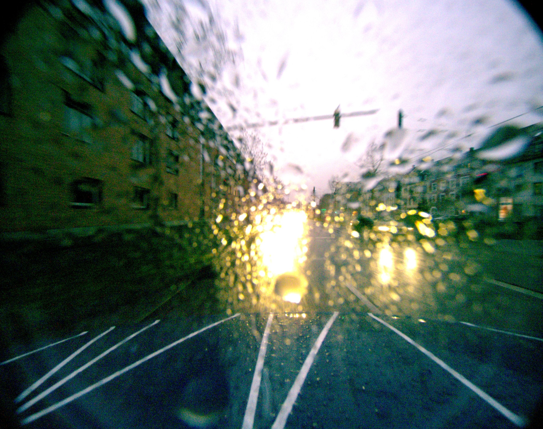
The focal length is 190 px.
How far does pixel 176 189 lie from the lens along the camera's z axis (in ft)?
58.0

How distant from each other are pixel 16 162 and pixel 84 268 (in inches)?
241

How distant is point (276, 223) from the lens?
1813 cm

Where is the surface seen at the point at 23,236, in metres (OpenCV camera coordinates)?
(-9.64, 0.75, 7.38)

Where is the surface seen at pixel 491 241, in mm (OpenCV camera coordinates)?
(10706, 1197, 9307)

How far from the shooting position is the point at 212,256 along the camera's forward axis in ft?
23.9

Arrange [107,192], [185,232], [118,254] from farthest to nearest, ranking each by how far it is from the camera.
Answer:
[185,232], [107,192], [118,254]

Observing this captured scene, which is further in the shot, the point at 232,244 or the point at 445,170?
the point at 445,170

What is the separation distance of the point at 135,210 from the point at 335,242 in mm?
12938

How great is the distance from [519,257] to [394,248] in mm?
3907

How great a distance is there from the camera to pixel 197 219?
2205 centimetres

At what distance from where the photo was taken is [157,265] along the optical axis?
16.7 feet

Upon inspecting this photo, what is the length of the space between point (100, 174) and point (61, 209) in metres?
2.63

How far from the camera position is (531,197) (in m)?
31.1

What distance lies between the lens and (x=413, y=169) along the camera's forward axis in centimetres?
6611

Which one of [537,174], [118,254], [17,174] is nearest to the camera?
[118,254]

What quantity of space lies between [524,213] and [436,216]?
11.9 metres

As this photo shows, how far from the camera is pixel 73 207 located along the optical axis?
9.43 meters

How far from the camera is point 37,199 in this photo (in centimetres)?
779

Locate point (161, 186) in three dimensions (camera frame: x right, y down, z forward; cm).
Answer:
(-903, -242, 1555)

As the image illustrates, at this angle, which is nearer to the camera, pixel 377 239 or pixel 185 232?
pixel 377 239

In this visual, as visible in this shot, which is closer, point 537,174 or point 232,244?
point 232,244

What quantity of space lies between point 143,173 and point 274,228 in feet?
36.8
